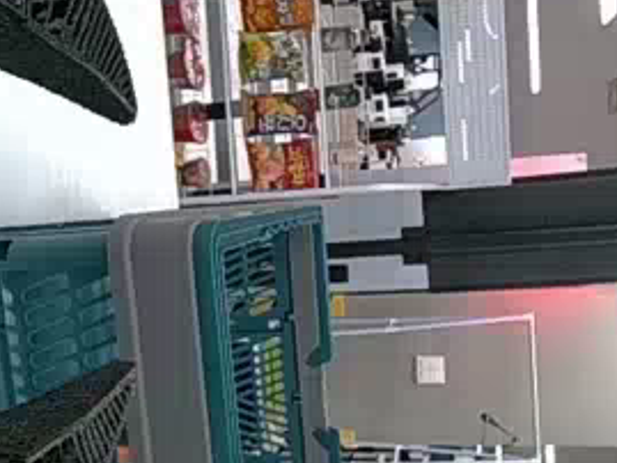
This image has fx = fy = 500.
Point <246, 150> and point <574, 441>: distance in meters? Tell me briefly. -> As the crow flies, point <246, 150> to point <574, 441> is 1.87 meters.
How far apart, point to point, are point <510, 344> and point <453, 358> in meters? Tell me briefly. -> As the crow flies, point <510, 344> to point <453, 358> is 0.26 meters.
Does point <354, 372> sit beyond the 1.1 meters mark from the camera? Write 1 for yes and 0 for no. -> 1
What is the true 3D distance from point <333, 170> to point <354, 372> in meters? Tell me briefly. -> Point <333, 170> and point <354, 372> are 1.18 meters apart.
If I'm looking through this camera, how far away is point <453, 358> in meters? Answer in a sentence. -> In this image, the depth of point <453, 358> is roughly 2.20 meters.
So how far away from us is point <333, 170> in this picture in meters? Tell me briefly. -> The distance from the camera to point <333, 170> is 1.50 meters.
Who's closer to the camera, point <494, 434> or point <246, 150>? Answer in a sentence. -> Looking at point <494, 434> and point <246, 150>, the camera sits closer to point <246, 150>.
